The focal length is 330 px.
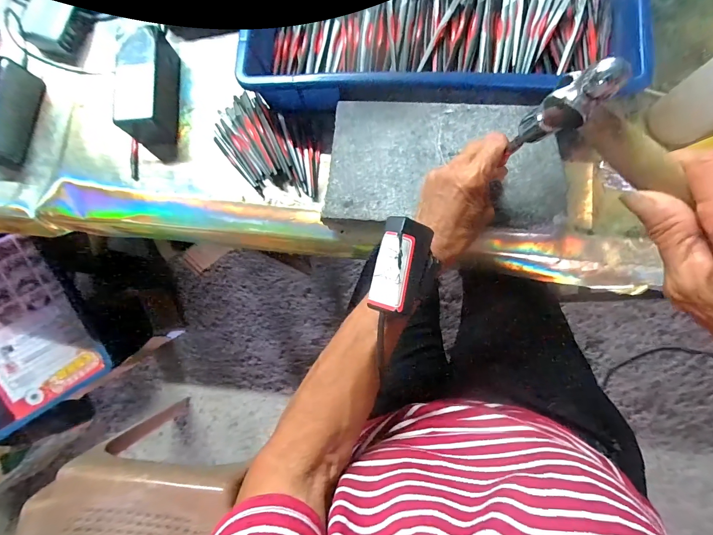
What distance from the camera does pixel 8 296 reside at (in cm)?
75.2

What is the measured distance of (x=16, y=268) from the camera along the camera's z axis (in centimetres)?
75.9

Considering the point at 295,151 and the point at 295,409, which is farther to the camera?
the point at 295,151

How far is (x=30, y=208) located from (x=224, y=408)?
0.683 meters

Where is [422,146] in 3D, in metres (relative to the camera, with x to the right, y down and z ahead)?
(0.070, -0.128, 0.346)

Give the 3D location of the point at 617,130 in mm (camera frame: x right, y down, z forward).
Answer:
(133, -70, 167)

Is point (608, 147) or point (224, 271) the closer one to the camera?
point (608, 147)

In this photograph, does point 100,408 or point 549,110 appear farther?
point 100,408

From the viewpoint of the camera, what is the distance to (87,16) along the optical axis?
0.453 m

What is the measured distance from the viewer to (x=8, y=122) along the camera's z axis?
0.424 m

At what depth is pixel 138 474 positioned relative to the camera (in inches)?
20.61

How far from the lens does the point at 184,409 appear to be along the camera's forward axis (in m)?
0.913

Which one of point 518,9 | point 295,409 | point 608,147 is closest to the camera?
point 608,147

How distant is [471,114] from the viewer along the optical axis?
1.136 ft

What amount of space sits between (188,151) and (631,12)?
1.706ft

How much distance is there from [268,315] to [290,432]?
72.7cm

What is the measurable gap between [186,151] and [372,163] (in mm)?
251

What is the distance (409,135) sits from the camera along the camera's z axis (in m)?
0.348

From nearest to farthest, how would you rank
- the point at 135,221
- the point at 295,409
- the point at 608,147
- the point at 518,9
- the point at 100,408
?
the point at 608,147, the point at 295,409, the point at 518,9, the point at 135,221, the point at 100,408

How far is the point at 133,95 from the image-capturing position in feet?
1.256

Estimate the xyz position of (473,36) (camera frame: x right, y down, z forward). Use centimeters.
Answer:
(12.9, -25.3, 36.0)

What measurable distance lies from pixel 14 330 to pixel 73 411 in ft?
0.787

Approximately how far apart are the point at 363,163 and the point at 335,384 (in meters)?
0.223
